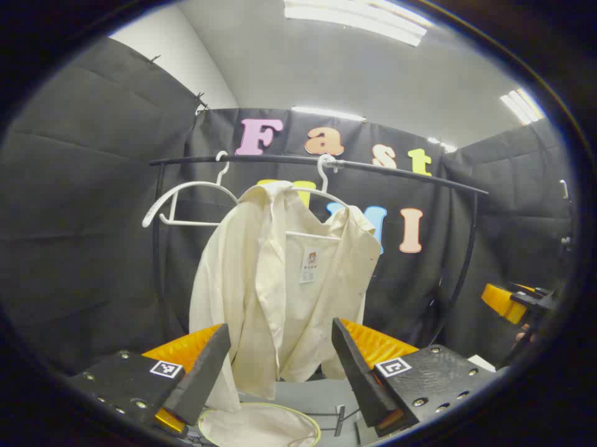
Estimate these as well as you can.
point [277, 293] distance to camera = 303 mm.
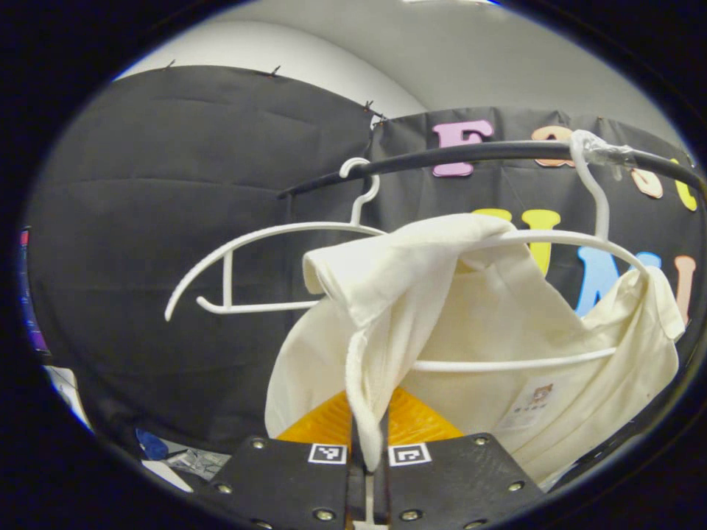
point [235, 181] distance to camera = 741 mm.
